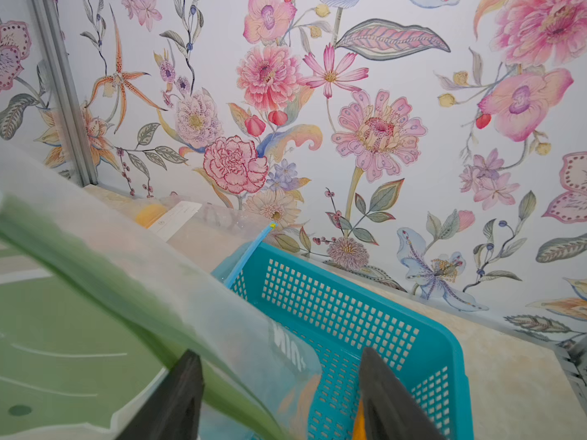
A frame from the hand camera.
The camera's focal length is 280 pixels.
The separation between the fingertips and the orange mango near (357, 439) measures 12.2 in.
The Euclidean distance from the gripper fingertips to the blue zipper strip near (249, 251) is 14.4 in.
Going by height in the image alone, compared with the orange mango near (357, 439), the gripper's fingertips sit higher.
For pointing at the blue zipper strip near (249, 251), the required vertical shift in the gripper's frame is down.
